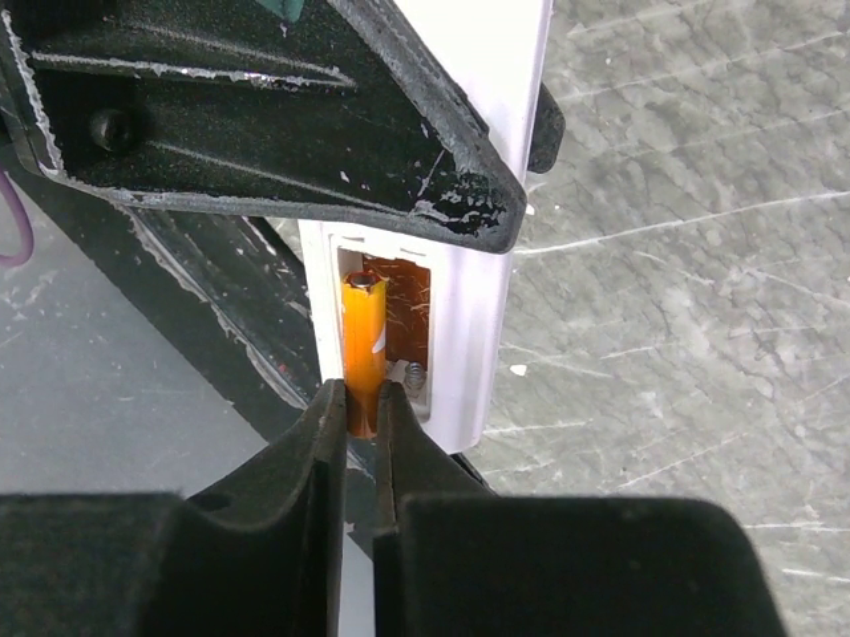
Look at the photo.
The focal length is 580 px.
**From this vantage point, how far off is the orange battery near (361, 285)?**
Approximately 12.7 cm

